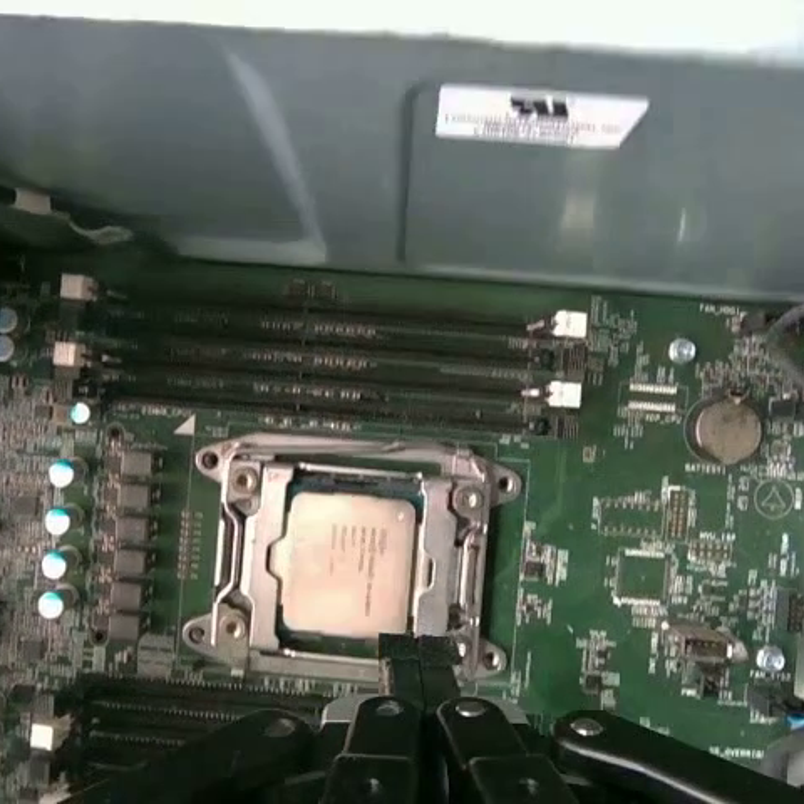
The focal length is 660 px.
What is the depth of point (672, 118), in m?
0.098
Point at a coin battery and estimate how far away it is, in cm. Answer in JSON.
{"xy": [724, 429], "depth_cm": 20.5}
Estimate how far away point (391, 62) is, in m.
0.090
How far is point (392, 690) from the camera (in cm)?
12.5
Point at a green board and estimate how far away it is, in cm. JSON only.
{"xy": [647, 572], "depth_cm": 21.1}
